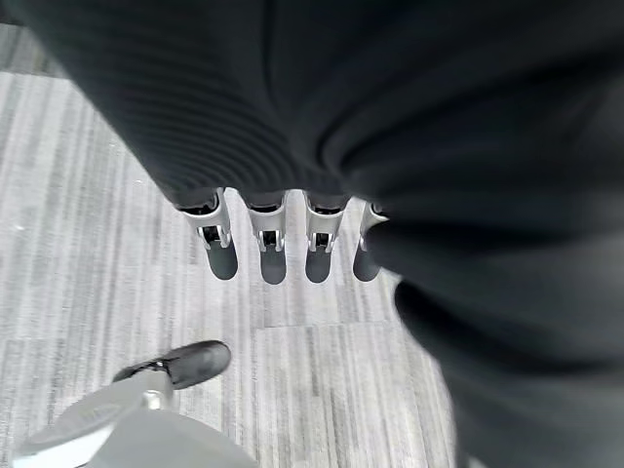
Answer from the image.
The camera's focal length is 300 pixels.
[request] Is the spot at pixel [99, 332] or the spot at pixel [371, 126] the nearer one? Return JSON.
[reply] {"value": "spot at pixel [371, 126]"}
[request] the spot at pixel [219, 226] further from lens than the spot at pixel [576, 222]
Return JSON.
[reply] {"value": true}
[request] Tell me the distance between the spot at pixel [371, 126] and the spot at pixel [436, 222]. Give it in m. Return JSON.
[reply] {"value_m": 0.025}
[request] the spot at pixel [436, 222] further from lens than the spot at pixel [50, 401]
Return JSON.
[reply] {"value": false}
